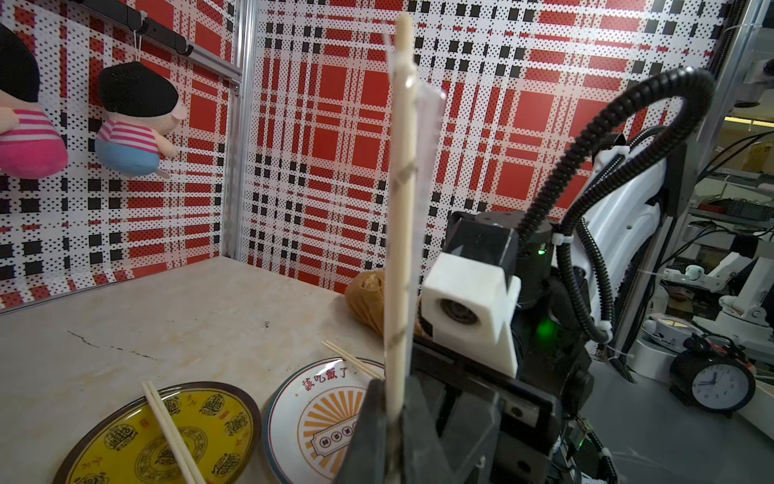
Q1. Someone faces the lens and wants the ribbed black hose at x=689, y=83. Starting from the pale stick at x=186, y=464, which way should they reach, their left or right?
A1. left

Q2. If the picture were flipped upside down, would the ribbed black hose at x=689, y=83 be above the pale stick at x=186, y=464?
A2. no

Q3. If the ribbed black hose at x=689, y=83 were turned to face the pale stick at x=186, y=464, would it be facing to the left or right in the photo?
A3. left

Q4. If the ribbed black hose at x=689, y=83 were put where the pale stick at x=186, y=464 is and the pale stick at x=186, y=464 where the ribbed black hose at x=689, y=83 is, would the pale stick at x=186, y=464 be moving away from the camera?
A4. no

